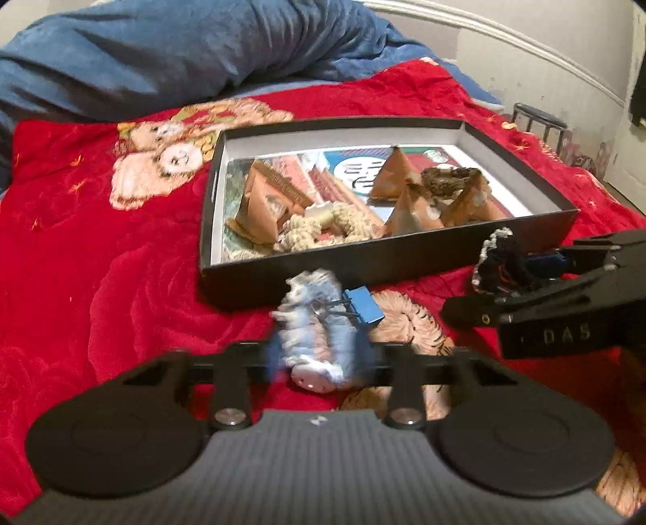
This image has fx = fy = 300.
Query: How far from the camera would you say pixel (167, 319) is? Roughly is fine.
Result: 16 centimetres
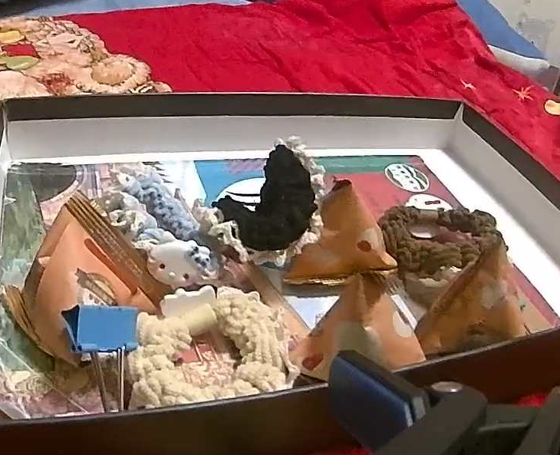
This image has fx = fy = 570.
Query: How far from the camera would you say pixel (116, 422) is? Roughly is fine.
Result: 15 centimetres
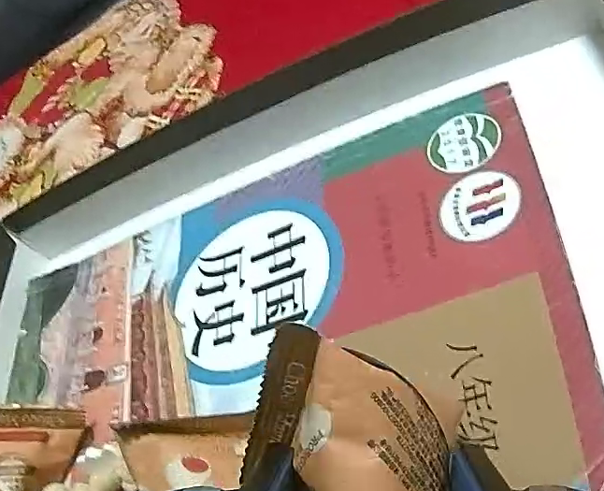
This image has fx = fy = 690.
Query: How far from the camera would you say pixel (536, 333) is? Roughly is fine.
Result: 20 centimetres
